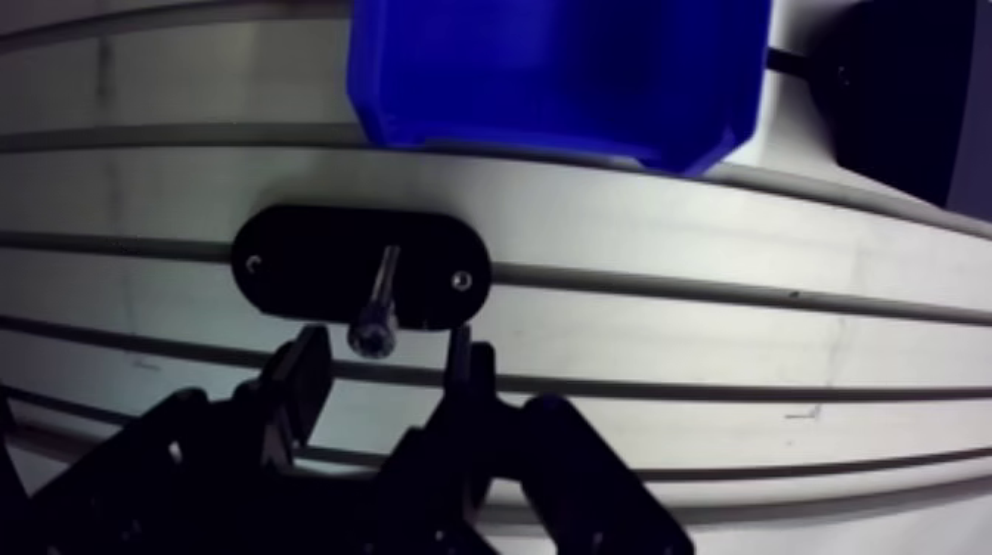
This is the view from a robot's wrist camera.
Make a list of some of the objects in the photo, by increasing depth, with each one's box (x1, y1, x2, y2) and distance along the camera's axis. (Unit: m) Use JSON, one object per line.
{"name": "blue plastic bin", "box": [348, 0, 771, 174], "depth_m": 0.170}
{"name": "metal bolt", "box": [348, 245, 400, 359], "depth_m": 0.172}
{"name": "black oval plate", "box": [232, 205, 492, 331], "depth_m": 0.209}
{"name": "metal bolt", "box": [452, 270, 472, 292], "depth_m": 0.214}

